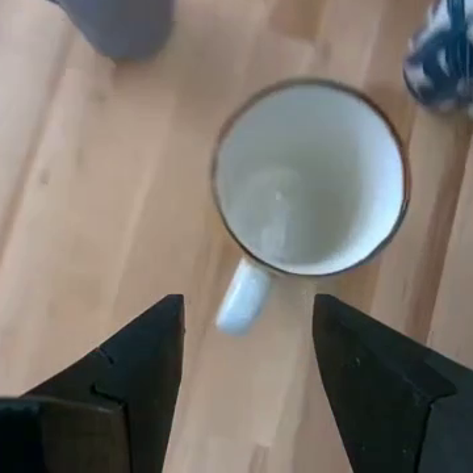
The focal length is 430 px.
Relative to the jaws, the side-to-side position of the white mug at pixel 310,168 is four centimetres to the right.
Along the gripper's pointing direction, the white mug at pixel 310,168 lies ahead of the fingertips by twelve centimetres.
